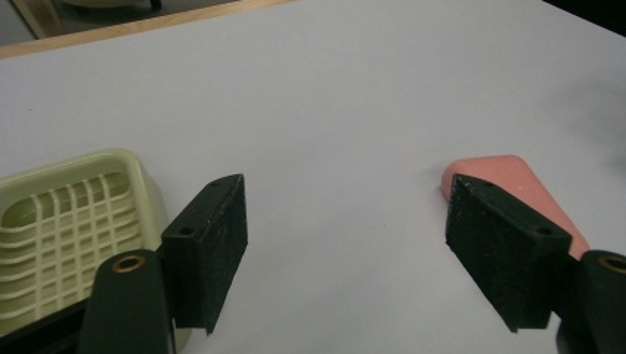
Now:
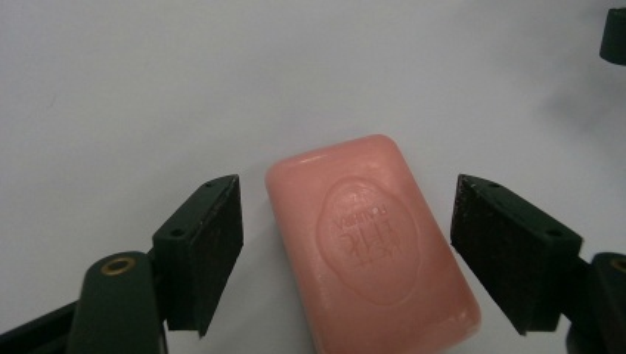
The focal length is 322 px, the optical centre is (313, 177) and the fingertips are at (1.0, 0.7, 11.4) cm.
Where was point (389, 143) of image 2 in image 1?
[520, 160]
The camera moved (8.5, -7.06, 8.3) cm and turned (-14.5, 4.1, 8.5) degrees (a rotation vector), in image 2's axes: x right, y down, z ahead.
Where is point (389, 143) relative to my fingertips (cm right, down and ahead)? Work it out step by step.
Match in image 1: (520, 160)
Lens distortion: small
Without the rotation = (520, 160) rotated by (14.5, -4.1, -8.5) degrees = (489, 48)
Shift in x = 489 - 389 = 100 px
Pixels from centre = 489 - 313 = 176 px
Depth = (focal length * move right - pixels from centre * move ahead) / shift = (322 * 8.5 - 176 * 8.3) / 100 = (2737 - 1460.8) / 100 = 1276.2 / 100 = 12.8 cm
Right of the camera = (x - centre x) * depth / focal length = (389 - 313) * 12.8 / 322 = 3.0 cm
Down from the camera = (y - centre y) * depth / focal length = (143 - 177) * 12.8 / 322 = -1.4 cm
Offset = (right, down, depth) - fingertips = (3.0, -1.4, 12.8) - (1.0, 0.7, 11.4) = (2.0, -2.1, 1.4) cm
Between the fingers? no
